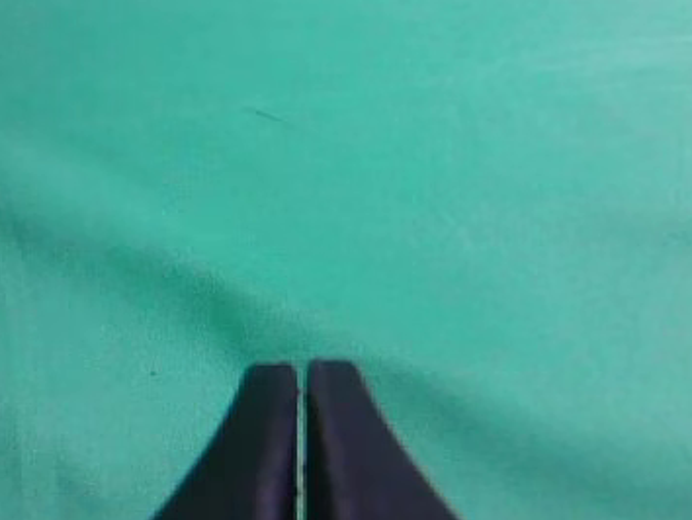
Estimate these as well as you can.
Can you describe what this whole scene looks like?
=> A green, fabric-like surface fills the view, with a soft, darker crease running diagonally across it. Two dark gripper fingers reach in from the bottom edge, and there are only a few tiny marks on the surface.
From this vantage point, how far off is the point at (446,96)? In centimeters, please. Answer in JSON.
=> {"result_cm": 35.3}
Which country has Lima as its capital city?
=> Peru
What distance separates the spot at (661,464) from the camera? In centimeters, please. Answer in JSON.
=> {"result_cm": 26.0}
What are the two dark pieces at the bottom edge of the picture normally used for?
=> Gripping and picking things up
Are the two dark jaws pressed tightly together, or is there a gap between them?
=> There is a narrow gap
